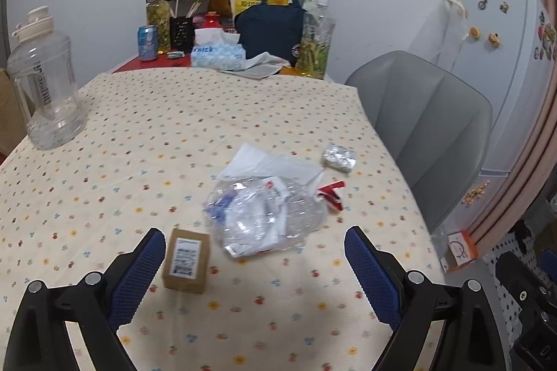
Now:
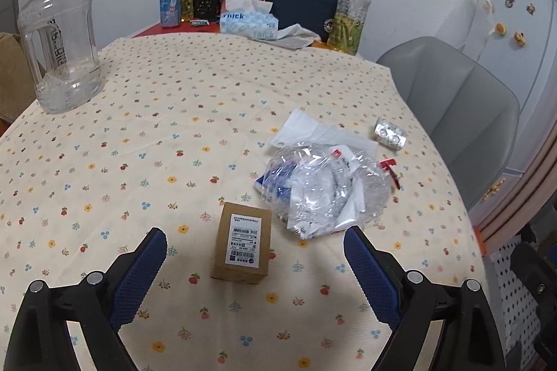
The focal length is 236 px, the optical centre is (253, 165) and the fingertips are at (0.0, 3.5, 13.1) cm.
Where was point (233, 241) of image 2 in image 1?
[176, 258]
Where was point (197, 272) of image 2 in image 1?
[155, 283]
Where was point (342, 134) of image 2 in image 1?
[286, 163]
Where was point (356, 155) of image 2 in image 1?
[286, 184]
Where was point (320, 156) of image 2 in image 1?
[254, 187]
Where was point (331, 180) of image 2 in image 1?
[263, 207]
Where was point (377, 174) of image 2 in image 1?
[303, 201]
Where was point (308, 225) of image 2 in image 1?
[239, 246]
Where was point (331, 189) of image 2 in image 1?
[262, 215]
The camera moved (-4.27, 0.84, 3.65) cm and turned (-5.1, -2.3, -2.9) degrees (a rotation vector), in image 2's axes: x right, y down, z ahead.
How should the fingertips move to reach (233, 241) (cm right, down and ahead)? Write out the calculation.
Match in image 1: (176, 258)
Lens distortion: too large to triangulate
Depth ≈ 13.3 cm
Right of the camera ≈ -1.2 cm
Down from the camera ≈ 4.5 cm
Offset = (right, down, depth) - fingertips = (-1.2, 4.5, 13.3) - (0.0, 3.5, 13.1) = (-1.2, 1.0, 0.2) cm
Between the fingers? maybe
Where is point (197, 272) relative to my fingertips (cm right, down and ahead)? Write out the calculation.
Match in image 1: (155, 283)
Lens distortion: too large to triangulate
Depth ≈ 14.3 cm
Right of the camera ≈ -3.8 cm
Down from the camera ≈ 7.2 cm
Offset = (right, down, depth) - fingertips = (-3.8, 7.2, 14.3) - (0.0, 3.5, 13.1) = (-3.8, 3.7, 1.2) cm
Between the fingers? no
